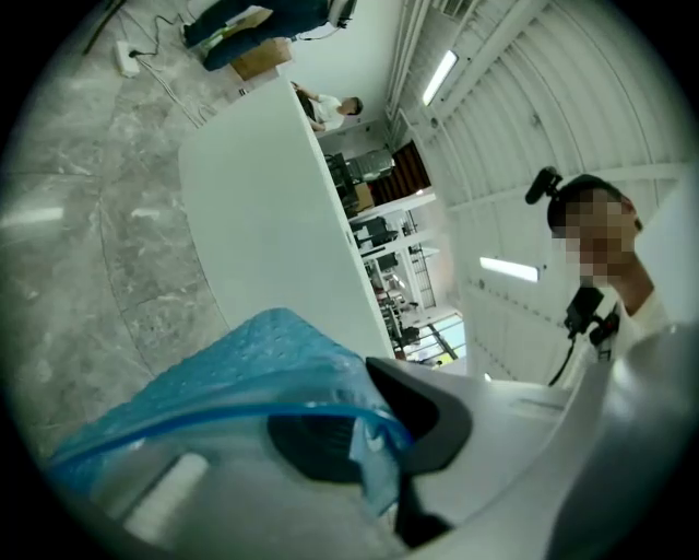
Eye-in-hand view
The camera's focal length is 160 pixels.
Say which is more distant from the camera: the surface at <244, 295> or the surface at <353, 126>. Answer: the surface at <353, 126>
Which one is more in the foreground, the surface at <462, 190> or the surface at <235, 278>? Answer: the surface at <235, 278>
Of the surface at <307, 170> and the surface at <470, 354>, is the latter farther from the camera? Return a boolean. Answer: true
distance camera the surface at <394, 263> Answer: 12.2 feet
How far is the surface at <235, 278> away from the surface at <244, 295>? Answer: 0.2 feet
